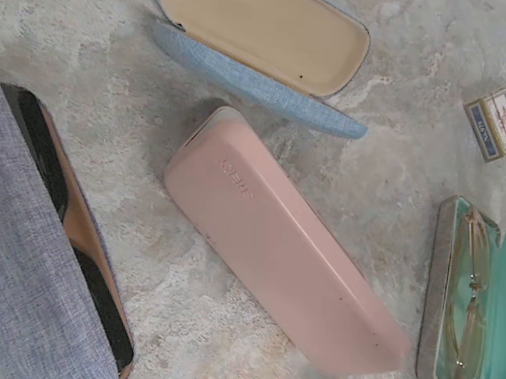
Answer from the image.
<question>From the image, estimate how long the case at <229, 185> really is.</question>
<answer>173 millimeters.</answer>
